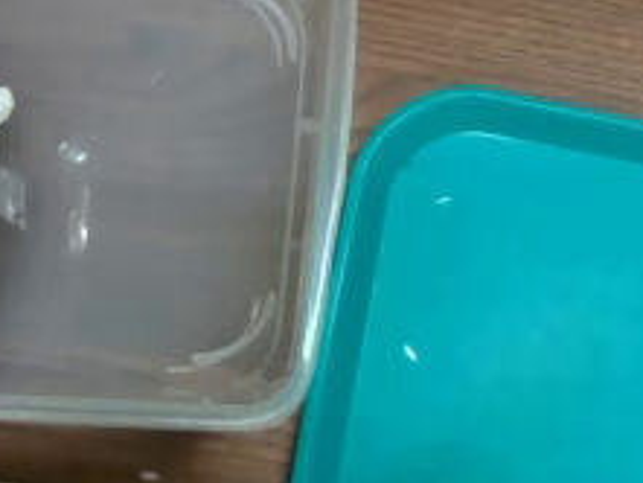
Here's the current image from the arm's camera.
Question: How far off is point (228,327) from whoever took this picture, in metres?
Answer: Roughly 0.37 metres.

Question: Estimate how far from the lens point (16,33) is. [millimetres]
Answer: About 392 millimetres from the camera.

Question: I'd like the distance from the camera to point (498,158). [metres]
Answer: 0.38 metres.

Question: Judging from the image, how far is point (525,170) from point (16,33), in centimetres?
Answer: I'd say 20 centimetres.

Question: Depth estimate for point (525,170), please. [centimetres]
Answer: It's roughly 38 centimetres from the lens.

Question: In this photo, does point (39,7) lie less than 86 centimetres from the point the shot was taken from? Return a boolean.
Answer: True

